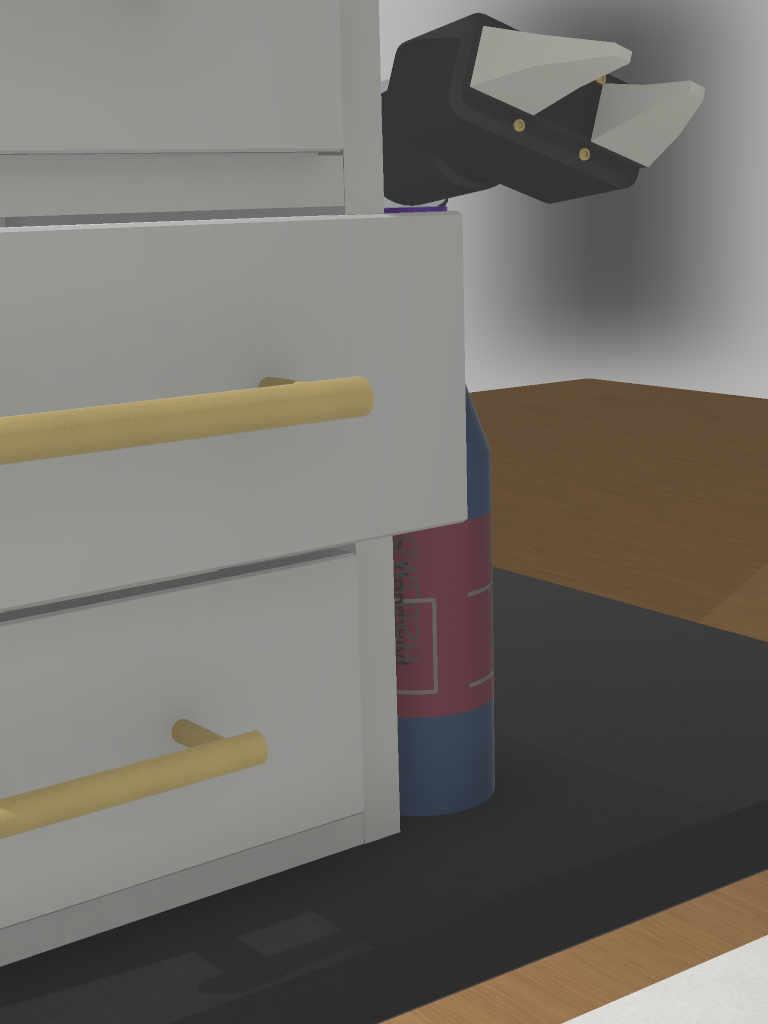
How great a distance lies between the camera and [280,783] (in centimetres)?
53.9

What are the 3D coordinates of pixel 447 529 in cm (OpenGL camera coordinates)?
(2.4, -0.7, -58.6)

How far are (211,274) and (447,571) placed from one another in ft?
0.652

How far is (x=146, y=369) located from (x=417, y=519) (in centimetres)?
10.6

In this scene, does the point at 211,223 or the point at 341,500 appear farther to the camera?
the point at 341,500

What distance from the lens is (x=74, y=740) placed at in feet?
1.599

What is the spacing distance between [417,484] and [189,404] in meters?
0.111

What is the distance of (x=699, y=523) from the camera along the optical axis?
3.966m

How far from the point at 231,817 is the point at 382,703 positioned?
7.8cm

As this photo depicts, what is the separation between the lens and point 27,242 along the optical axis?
39.1 cm

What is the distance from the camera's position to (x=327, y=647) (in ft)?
1.783

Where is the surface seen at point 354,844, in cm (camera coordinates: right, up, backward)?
(-1.1, -12.3, -58.0)

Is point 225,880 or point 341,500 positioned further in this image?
point 225,880

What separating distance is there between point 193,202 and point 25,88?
70mm

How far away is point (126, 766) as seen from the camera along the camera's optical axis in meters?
0.465

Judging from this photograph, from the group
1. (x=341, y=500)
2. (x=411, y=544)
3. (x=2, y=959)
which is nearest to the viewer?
(x=341, y=500)

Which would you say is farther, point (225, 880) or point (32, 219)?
point (32, 219)

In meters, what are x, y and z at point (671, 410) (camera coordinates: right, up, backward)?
(1.093, 0.386, -5.962)

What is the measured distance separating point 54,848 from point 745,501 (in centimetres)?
389.0

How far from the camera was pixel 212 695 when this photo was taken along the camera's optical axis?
51.7 cm

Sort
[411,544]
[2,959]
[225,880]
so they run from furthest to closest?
[411,544], [225,880], [2,959]

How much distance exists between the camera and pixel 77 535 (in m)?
0.411

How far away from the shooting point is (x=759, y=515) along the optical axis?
4042mm
